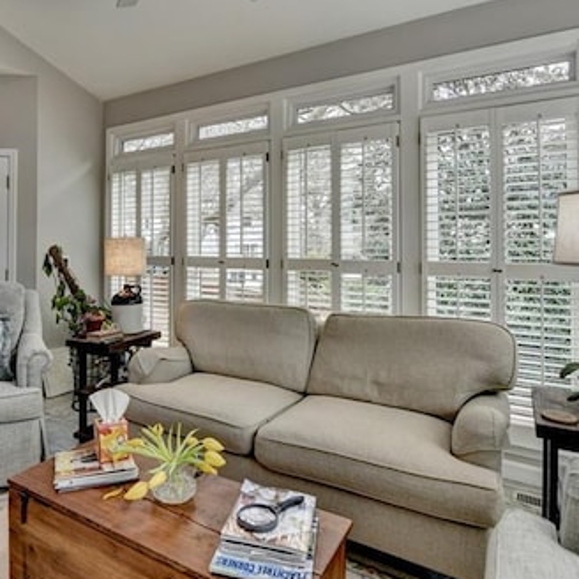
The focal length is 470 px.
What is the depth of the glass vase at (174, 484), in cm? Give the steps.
Edge pixels: (151, 490), (197, 490)
Physical size ≈ 15.6 cm
Size in pixels = 197 - 151 = 46 px
Distance = focal length × physical size / size in pixels = 470 × 15.6 / 46 = 159.4 cm
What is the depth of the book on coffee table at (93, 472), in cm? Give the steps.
Edge pixels: (52, 479), (138, 466)
Physical size ≈ 32.1 cm
Size in pixels = √((138 - 52)² + (479 - 466)²) = 87 px
Distance = focal length × physical size / size in pixels = 470 × 32.1 / 87 = 173.4 cm
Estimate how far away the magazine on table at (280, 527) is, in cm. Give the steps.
Edge pixels: (222, 527), (314, 547)
Physical size ≈ 27.4 cm
Size in pixels = √((314 - 222)² + (547 - 527)²) = 94 px
Distance = focal length × physical size / size in pixels = 470 × 27.4 / 94 = 137.0 cm
